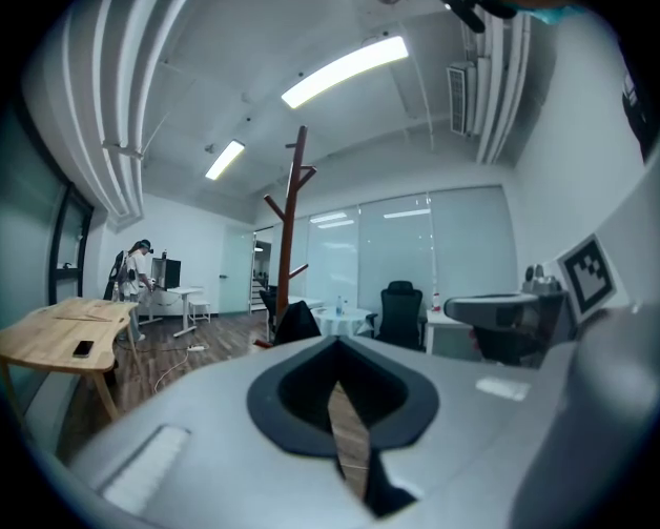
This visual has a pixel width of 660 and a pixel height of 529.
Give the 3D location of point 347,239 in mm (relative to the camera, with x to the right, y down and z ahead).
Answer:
(299, -436, 2697)

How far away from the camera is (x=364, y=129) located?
2097 millimetres

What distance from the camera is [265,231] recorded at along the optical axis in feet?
14.685

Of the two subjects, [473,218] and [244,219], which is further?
[244,219]

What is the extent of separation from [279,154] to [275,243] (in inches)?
79.29

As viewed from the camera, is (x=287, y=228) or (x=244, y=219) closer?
(x=287, y=228)

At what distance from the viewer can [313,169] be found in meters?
0.455

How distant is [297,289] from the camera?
3.184 metres

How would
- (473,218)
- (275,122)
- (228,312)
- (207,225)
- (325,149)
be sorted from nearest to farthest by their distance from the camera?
(473,218) → (275,122) → (325,149) → (207,225) → (228,312)

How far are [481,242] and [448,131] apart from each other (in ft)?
6.526

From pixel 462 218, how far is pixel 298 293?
310.4cm

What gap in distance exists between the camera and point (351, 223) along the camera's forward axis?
269.0 cm

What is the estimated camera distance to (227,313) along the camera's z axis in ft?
12.307

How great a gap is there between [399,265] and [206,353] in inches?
121.75

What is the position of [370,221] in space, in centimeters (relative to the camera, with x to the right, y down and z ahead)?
(66.7, -71.3, 251.7)

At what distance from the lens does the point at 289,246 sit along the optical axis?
0.475 metres

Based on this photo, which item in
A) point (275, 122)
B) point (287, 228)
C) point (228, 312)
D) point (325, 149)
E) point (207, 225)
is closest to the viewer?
point (287, 228)

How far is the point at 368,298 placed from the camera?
2403 mm

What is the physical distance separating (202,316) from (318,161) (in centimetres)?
447.7

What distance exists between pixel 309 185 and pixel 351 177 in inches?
41.07

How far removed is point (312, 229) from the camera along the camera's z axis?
3.144 meters

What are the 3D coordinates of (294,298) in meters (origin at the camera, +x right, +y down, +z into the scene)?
(-0.648, 0.620, 2.856)

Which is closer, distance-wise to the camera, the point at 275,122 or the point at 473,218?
the point at 473,218
